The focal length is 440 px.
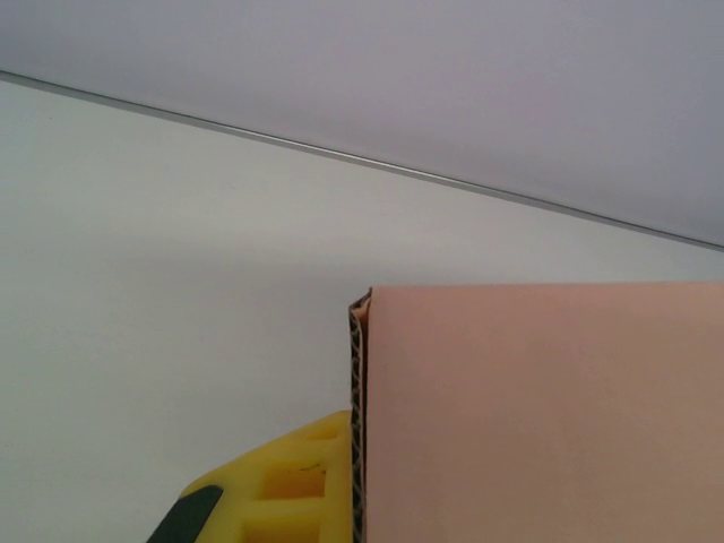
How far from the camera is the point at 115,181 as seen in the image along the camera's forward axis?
0.391m

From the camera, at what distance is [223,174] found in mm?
438

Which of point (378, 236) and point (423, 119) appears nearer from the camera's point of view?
point (378, 236)

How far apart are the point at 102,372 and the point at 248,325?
9.7 cm

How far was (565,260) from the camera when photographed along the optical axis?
19.55 inches

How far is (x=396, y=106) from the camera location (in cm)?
50.4

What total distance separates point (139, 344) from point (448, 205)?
0.353 m

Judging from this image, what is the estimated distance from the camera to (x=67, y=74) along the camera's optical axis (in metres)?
0.487

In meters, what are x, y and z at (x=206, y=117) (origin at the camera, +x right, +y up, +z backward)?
(-0.178, 0.179, -0.513)

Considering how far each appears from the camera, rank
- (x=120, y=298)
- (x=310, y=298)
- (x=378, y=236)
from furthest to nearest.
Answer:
(x=378, y=236), (x=310, y=298), (x=120, y=298)

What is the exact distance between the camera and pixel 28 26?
472mm

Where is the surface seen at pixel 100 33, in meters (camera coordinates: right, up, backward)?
(-0.279, 0.256, -0.472)

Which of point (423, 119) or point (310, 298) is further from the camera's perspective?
point (423, 119)

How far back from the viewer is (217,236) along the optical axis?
0.378 m

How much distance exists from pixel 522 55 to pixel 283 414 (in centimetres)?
42.9

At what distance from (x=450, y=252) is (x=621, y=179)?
0.278 m

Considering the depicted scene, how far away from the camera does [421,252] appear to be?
1.437 ft
